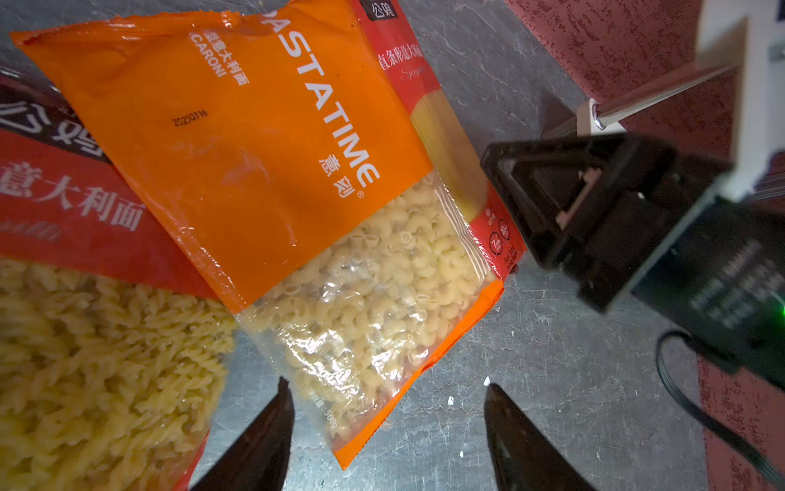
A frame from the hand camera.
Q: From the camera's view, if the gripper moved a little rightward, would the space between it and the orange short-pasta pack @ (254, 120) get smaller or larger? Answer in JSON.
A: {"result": "larger"}
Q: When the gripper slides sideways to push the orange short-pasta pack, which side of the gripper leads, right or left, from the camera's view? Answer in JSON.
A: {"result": "left"}
